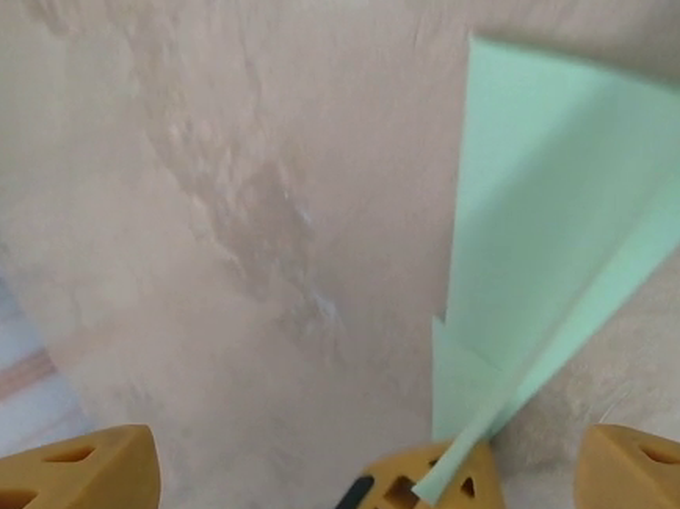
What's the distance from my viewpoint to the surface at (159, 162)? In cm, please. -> 33.0 cm
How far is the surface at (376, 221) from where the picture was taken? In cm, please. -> 22.6 cm
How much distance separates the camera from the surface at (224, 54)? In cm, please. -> 25.0 cm
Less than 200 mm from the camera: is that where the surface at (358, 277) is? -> no
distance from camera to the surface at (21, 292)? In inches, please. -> 27.4 in
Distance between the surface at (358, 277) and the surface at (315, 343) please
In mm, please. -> 57 mm
